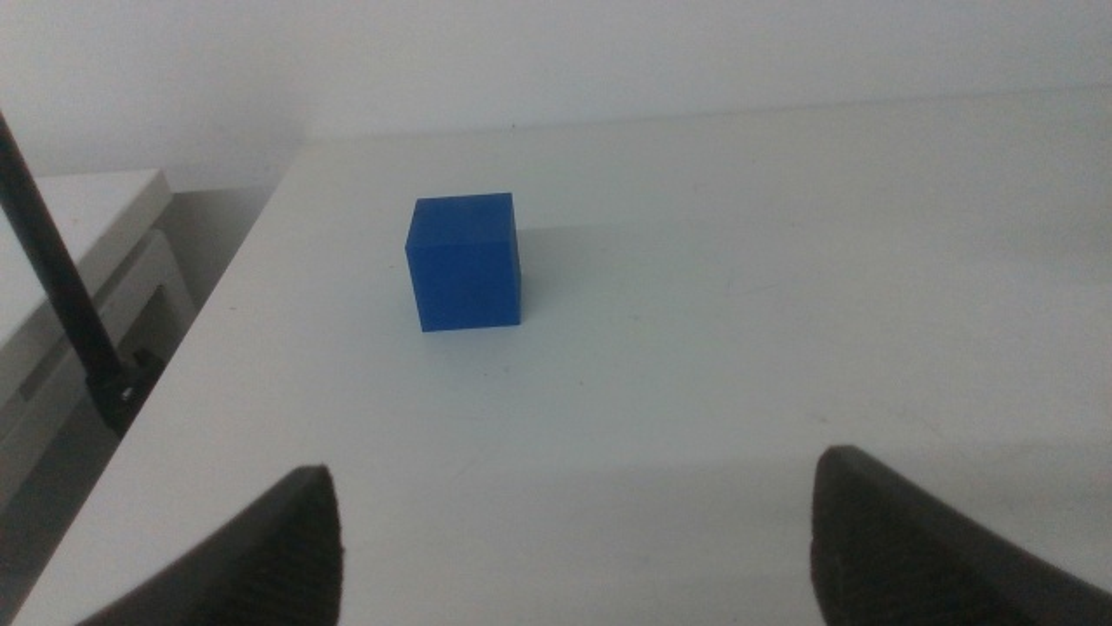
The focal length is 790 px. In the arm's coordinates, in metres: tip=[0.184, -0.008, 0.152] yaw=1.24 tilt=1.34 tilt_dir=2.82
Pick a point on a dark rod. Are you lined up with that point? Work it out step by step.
Dark rod: at (75, 305)
Spot straight below the gripper: below the image
Gap right in the image ~ -0.252 m
Gap up in the image ~ 0.256 m
Image right, in the arm's axes = (cos(yaw), sin(yaw)) = (cos(1.24), sin(1.24)) = (0.325, 0.946)
Image up, in the arm's axes = (-sin(yaw), cos(yaw)) = (-0.946, 0.325)
Move = gap right * image right + gap up * image up = -0.252 * (0.325, 0.946) + 0.256 * (-0.946, 0.325) = (-0.324, -0.155) m
Target = tip + move = (0.184, -0.008) + (-0.324, -0.155) = (-0.140, -0.163) m
Length of the move = sqrt((-0.324)**2 + (-0.155)**2) = 0.359 m
Lined up (within 0.02 m)? 0.359 >= 0.02, so no
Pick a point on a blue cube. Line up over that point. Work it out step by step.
Blue cube: at (461, 244)
Spot straight below the gripper: below the image
Gap right in the image ~ -0.050 m
Gap up in the image ~ 0.242 m
Image right, in the arm's axes = (cos(yaw), sin(yaw)) = (cos(1.24), sin(1.24)) = (0.325, 0.946)
Image up, in the arm's axes = (-sin(yaw), cos(yaw)) = (-0.946, 0.325)
Move = gap right * image right + gap up * image up = -0.050 * (0.325, 0.946) + 0.242 * (-0.946, 0.325) = (-0.245, 0.031) m
Target = tip + move = (0.184, -0.008) + (-0.245, 0.031) = (-0.061, 0.023) m
Length of the move = sqrt((-0.245)**2 + 0.031**2) = 0.247 m
Already lined up (within 0.02 m)? 0.247 >= 0.02, so no
